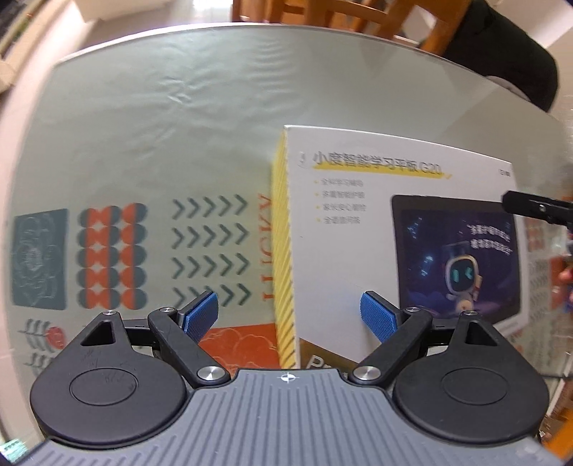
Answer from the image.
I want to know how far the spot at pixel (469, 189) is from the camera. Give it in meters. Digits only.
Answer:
0.186
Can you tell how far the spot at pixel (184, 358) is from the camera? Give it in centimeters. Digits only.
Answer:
6.5
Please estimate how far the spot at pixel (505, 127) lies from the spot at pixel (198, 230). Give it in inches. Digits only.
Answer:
19.4
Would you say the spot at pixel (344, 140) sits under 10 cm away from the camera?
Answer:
No.
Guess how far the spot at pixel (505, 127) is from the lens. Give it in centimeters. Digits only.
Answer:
32.2
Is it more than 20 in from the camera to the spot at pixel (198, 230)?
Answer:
No.
